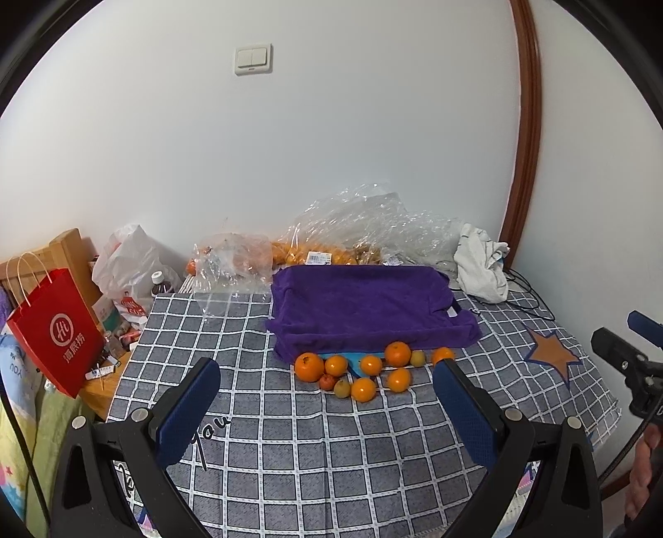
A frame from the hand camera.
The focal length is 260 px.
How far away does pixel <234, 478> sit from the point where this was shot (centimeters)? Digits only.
21.8
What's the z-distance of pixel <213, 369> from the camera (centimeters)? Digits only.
9.8
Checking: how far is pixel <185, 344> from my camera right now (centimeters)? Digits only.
38.2
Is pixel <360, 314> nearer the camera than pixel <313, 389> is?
no
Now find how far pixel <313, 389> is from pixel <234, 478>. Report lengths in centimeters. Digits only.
16.7
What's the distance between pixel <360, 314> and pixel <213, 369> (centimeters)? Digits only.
38.6
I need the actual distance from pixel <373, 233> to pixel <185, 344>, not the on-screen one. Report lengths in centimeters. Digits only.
49.6
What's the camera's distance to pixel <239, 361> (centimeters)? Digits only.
36.2
